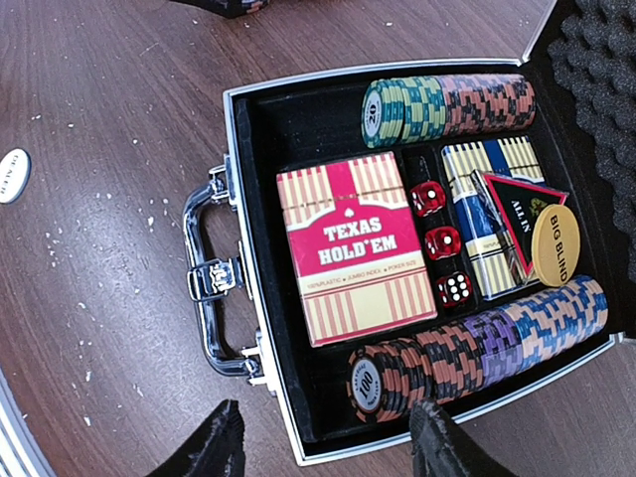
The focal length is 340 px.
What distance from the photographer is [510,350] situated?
14.0 cm

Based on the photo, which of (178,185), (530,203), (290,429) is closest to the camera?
(290,429)

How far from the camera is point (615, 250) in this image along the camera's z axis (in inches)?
6.01

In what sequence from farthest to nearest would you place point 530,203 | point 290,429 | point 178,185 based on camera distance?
point 178,185 → point 530,203 → point 290,429

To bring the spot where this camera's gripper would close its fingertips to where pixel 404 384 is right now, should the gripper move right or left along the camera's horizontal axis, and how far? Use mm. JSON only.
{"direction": "right", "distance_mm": 35}

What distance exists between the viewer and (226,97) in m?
0.174

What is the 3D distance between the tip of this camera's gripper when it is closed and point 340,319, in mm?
69

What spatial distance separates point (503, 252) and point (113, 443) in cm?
26.8

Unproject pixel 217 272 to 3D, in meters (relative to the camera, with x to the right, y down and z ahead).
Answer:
(-0.053, 0.018, 0.162)

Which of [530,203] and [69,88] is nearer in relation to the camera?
[530,203]

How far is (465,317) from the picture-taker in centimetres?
16.3

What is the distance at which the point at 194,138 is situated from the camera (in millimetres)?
204

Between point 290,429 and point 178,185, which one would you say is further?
point 178,185

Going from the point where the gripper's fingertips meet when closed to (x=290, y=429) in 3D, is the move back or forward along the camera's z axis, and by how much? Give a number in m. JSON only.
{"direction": "forward", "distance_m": 0.047}

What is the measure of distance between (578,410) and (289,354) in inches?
8.51

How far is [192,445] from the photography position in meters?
0.064

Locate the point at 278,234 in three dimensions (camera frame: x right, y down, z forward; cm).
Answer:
(-2.2, -0.1, 16.5)

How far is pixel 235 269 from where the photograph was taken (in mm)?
159

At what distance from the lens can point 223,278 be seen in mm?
161

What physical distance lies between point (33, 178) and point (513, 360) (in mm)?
345

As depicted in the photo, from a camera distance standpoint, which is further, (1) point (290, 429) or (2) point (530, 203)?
(2) point (530, 203)

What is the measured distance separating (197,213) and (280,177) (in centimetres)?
5.6

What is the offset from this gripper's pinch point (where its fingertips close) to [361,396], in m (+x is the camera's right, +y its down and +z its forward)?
(0.017, 0.025, 0.063)

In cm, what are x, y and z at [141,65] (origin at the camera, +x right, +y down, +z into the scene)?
(-14.4, -13.6, 21.8)

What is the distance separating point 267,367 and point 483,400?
111mm

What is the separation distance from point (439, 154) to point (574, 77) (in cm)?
11.1

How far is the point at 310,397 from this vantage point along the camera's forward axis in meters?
0.146
